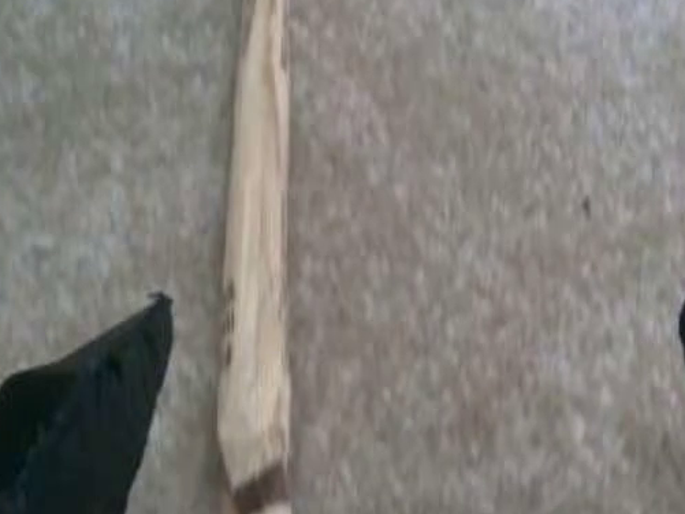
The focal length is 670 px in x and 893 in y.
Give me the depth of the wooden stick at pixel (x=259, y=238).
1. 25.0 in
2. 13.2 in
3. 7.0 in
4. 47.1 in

3

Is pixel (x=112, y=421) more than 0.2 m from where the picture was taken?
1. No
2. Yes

1

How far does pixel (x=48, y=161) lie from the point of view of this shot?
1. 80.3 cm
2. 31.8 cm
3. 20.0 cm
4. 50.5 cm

3

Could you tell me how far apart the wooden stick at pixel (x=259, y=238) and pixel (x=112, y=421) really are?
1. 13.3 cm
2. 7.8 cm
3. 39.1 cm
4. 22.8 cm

2

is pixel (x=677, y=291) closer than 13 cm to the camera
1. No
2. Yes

1

